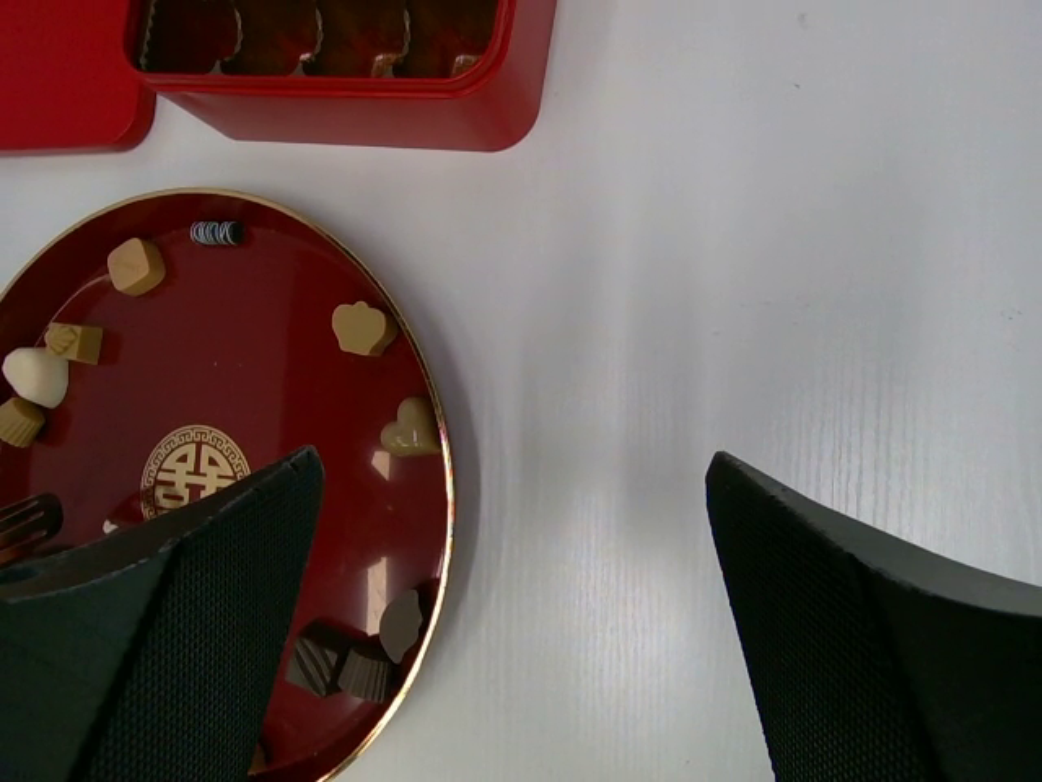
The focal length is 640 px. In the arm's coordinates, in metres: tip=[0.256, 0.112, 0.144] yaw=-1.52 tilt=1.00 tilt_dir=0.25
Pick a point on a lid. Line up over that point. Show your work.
Lid: at (74, 93)
Going straight down, the gripper lands at: (604, 462)
Error right in the picture: about -0.306 m
Error up in the picture: about 0.207 m
Picture right, in the arm's axes = (cos(yaw), sin(yaw)) = (cos(-1.52), sin(-1.52)) = (0.051, -0.999)
Picture up, in the arm's axes = (-sin(yaw), cos(yaw)) = (0.999, 0.051)
Move = error right * picture right + error up * picture up = -0.306 * (0.051, -0.999) + 0.207 * (0.999, 0.051) = (0.191, 0.316) m
Target = tip + move = (0.256, 0.112) + (0.191, 0.316) = (0.447, 0.428) m
Distance to move = sqrt(0.191^2 + 0.316^2) = 0.369 m
Already lined up (within 0.02 m)? 0.369 >= 0.02, so no
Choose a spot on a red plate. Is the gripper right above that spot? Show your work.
Red plate: at (230, 351)
Going straight down, the gripper lands at: (604, 462)
Error right in the picture: about -0.192 m
Error up in the picture: about 0.053 m
Picture right, in the arm's axes = (cos(yaw), sin(yaw)) = (cos(-1.52), sin(-1.52)) = (0.051, -0.999)
Picture up, in the arm's axes = (-sin(yaw), cos(yaw)) = (0.999, 0.051)
Move = error right * picture right + error up * picture up = -0.192 * (0.051, -0.999) + 0.053 * (0.999, 0.051) = (0.043, 0.195) m
Target = tip + move = (0.256, 0.112) + (0.043, 0.195) = (0.299, 0.307) m
Distance to move = sqrt(0.043^2 + 0.195^2) = 0.200 m
Lined up (within 0.02 m)? 0.200 >= 0.02, so no
